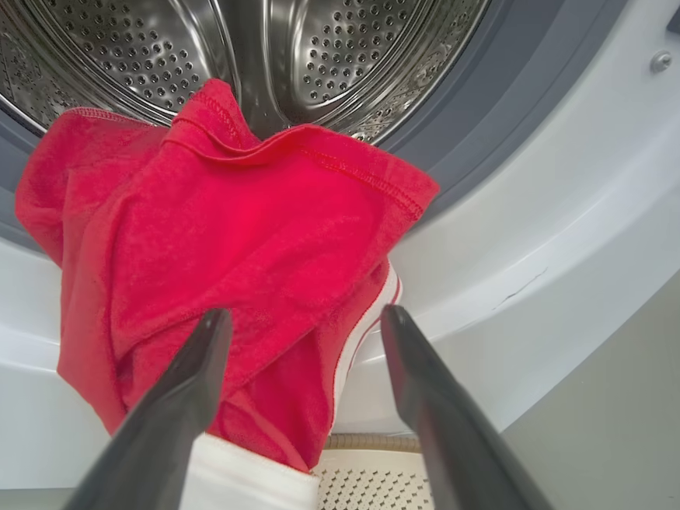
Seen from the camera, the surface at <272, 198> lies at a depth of 18.2 centimeters.
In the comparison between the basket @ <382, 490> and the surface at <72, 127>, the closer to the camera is the surface at <72, 127>.
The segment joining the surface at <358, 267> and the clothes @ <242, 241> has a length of 5.6 centimeters.
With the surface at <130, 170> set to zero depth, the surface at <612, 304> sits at 9.4 centimeters.
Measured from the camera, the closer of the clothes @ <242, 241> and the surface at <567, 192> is the clothes @ <242, 241>.
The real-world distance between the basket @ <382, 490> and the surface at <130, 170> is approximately 37.6 centimeters.
